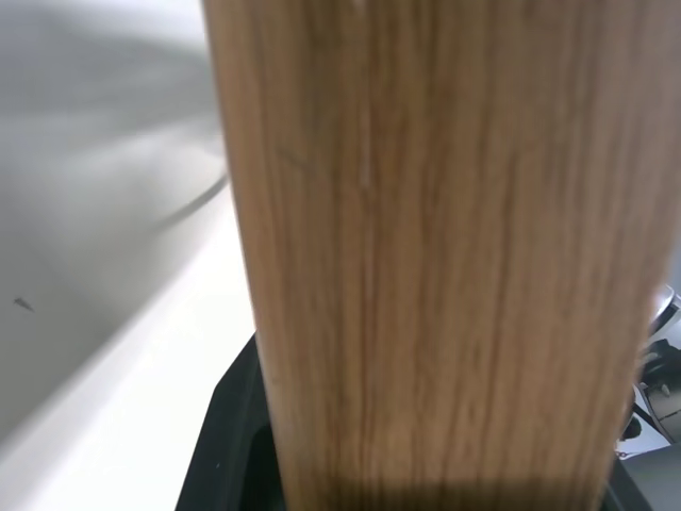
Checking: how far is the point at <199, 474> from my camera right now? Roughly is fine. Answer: I'd say 6 cm.
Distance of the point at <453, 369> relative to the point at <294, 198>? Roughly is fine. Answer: Around 3 cm, point to point.
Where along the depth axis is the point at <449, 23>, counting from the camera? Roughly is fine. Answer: The camera is 4 cm from the point at <449, 23>.
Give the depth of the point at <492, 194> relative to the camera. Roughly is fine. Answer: Close to 5 cm.
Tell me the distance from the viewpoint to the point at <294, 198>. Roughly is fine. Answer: It's roughly 5 cm from the lens.
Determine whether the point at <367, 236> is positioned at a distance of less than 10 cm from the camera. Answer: yes
